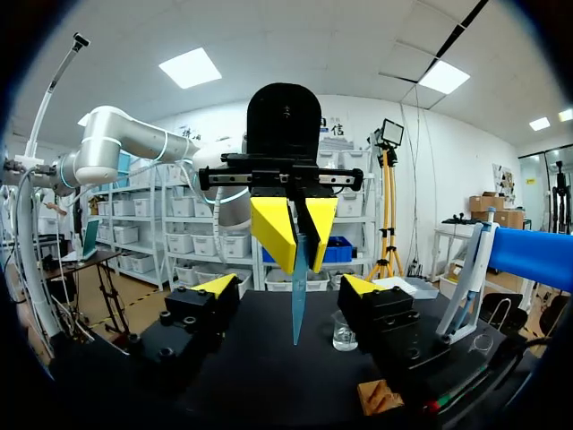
If you measured straight from pixel 194,94 to pixel 171,249 with a ruler, what would you get, in meters? That's roughly 2.10 m.
How long would a straight line from pixel 231,132 to pixel 359,235 be, in meters? approx 2.19 m
I'm wondering how far pixel 386,223 is from pixel 141,206. Measure in meters. Roughly 2.82 m in a straight line.
How far away from the viewer does pixel 194,94 sit, in meters? Looks like 2.05 m.
Which sits further from the lens, pixel 171,249 or pixel 386,223? Pixel 171,249, by depth.
Find the distance between pixel 141,206 and the camera. Measure in meters. Around 1.86 m.
